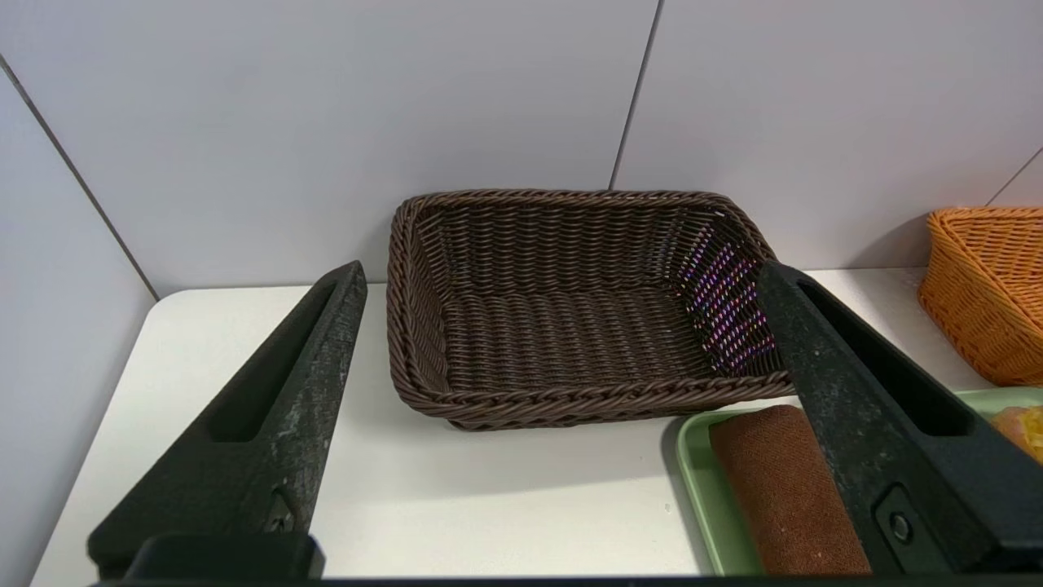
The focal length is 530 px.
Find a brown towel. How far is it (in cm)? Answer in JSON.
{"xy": [766, 445], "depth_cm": 36.1}
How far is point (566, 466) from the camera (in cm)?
39.6
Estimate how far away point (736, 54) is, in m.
0.375
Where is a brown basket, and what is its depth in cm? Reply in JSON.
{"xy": [574, 315], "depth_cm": 48.3}
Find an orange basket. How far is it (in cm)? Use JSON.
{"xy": [983, 282], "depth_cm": 46.9}
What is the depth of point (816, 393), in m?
0.095
